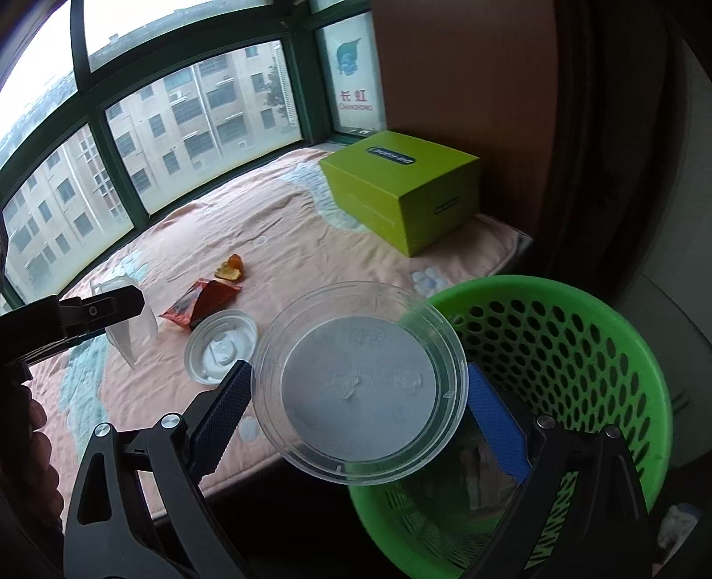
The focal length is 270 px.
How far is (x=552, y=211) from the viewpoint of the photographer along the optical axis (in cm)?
29.1

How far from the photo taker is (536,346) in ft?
0.830

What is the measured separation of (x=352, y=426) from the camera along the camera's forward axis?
11.0 cm

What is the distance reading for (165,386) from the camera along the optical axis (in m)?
0.249

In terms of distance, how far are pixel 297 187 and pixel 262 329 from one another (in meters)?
0.371

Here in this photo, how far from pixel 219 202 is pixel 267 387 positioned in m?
0.614

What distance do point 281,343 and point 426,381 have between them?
0.071 metres

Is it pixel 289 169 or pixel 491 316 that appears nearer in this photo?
pixel 491 316

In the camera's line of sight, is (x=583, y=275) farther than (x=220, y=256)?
Yes

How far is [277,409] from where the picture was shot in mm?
113

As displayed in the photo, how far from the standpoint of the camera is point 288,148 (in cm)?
78.9

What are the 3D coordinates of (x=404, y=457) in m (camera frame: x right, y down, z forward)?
(0.020, 0.074, 0.102)

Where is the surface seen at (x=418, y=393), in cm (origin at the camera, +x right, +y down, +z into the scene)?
(2.7, 4.8, 11.6)

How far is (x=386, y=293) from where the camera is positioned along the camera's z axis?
0.140 metres

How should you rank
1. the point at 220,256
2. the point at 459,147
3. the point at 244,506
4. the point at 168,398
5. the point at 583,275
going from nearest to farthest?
the point at 244,506 < the point at 168,398 < the point at 459,147 < the point at 220,256 < the point at 583,275

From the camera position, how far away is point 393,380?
0.392ft

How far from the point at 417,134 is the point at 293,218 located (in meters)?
0.252
